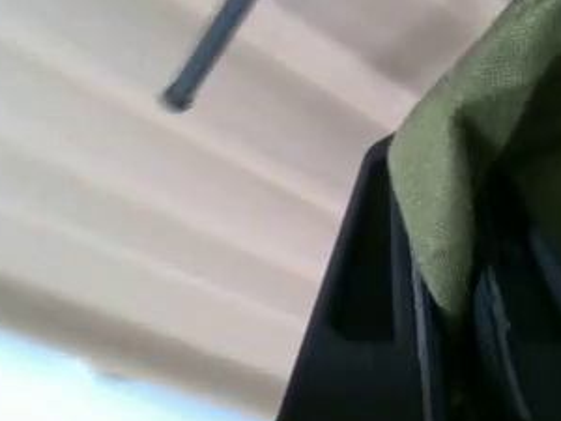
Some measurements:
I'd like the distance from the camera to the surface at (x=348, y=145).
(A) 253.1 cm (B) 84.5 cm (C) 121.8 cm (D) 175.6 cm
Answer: (B)
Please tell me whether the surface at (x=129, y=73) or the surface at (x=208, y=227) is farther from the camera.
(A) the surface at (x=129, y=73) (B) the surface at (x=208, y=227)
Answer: (B)
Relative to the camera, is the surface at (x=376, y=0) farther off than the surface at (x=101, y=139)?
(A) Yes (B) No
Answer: (B)
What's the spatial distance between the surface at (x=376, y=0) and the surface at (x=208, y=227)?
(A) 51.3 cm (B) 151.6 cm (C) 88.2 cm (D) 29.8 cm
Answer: (A)
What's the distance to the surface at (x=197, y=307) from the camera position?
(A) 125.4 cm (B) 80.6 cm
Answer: (A)
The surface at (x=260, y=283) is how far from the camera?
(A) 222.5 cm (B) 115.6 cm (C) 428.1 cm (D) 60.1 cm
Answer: (B)
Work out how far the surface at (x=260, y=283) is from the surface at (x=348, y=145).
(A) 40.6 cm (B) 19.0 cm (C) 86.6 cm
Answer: (A)
